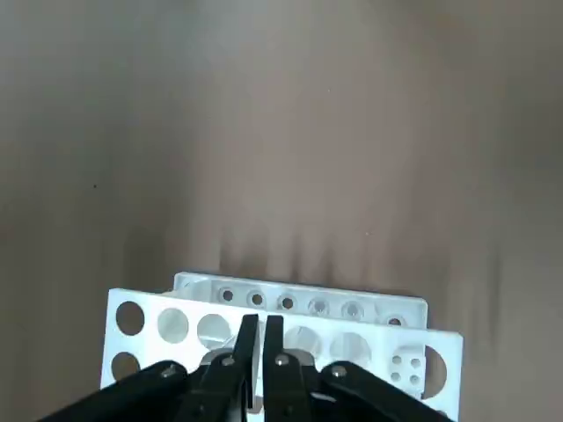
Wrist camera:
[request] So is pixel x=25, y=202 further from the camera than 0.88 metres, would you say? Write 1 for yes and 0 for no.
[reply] 0
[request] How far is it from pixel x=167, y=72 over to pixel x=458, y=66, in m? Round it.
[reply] approx. 0.26 metres
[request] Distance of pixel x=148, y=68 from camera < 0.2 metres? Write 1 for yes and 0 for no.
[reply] 0
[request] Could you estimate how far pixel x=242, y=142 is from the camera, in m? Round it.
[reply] approx. 0.31 metres
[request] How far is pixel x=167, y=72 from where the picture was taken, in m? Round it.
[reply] approx. 0.33 metres
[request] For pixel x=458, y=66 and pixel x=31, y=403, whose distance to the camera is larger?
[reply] pixel x=31, y=403
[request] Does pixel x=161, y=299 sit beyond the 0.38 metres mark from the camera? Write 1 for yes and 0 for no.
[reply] 0
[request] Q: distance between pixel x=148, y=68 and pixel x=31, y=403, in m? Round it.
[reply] approx. 0.36 metres
